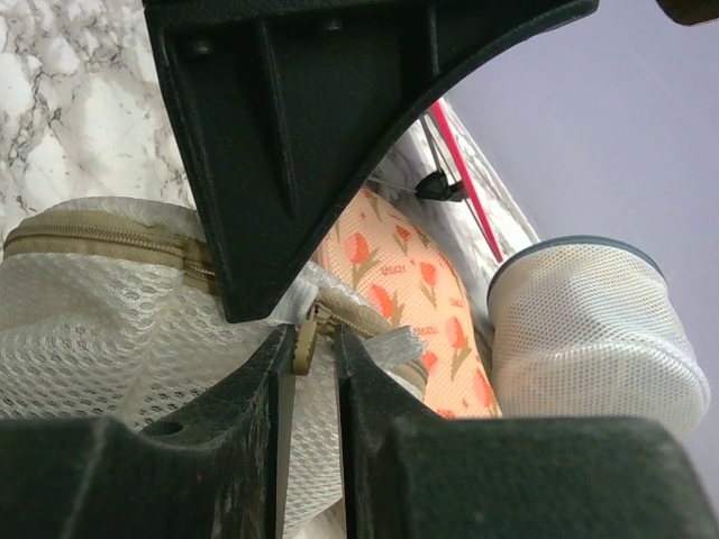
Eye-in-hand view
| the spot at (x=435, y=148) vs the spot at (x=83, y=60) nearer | the spot at (x=83, y=60) |
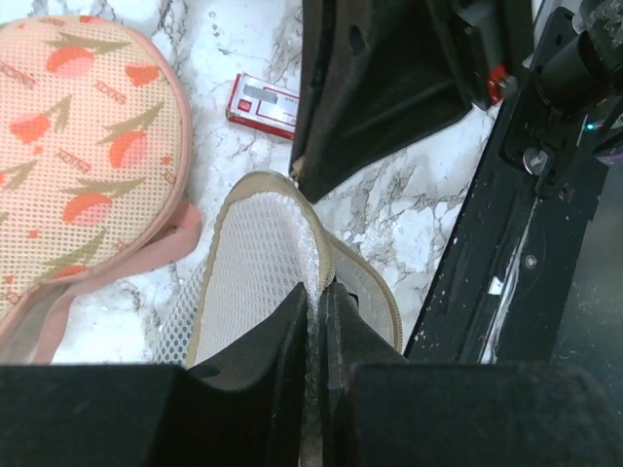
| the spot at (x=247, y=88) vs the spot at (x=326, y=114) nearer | the spot at (x=326, y=114) |
